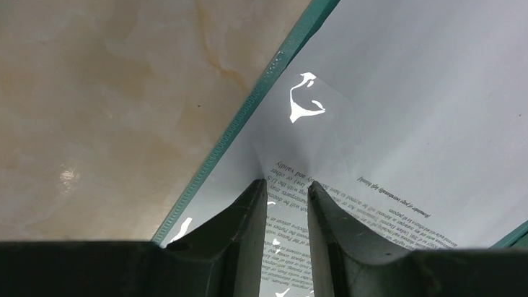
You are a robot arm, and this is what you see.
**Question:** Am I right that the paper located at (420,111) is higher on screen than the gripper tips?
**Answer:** yes

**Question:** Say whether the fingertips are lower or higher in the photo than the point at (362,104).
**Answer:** lower

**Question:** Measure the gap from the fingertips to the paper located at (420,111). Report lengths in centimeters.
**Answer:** ~7.7cm

